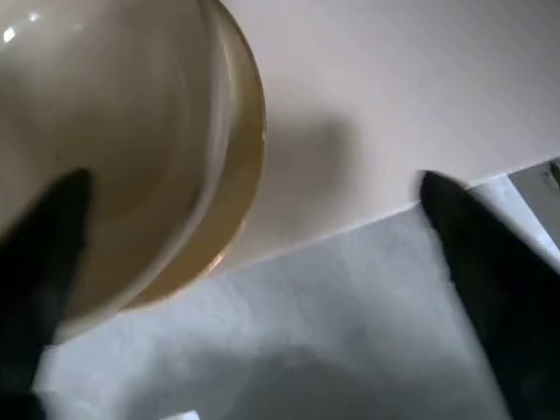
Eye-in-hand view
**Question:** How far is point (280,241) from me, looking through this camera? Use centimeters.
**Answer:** 19.3 cm

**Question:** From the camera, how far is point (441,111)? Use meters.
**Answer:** 0.182 m

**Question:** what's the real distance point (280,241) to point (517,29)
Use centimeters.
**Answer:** 12.1 cm

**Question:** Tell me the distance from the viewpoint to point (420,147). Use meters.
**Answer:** 0.183 m

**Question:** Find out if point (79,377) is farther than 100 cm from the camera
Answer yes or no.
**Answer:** No

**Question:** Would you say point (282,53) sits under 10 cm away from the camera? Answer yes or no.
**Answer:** No

